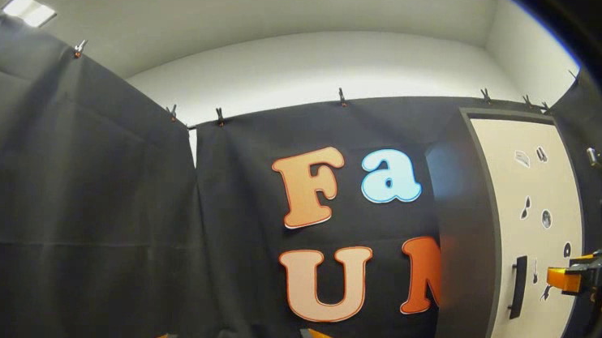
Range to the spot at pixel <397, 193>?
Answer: 94.6 cm.
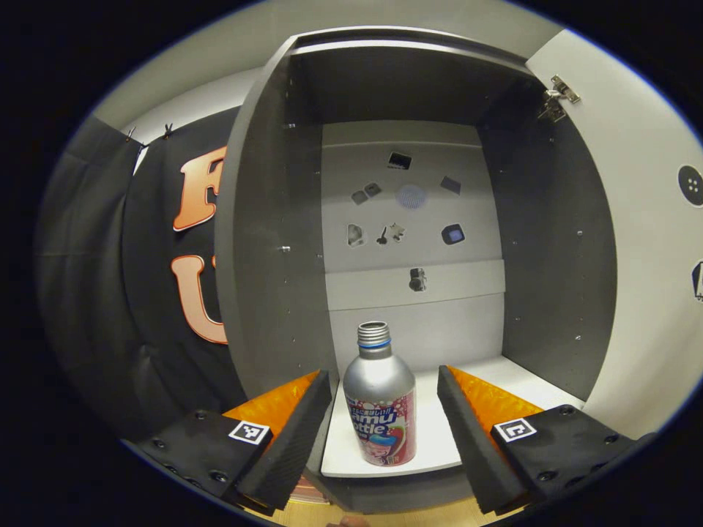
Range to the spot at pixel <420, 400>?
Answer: 30.2 cm.
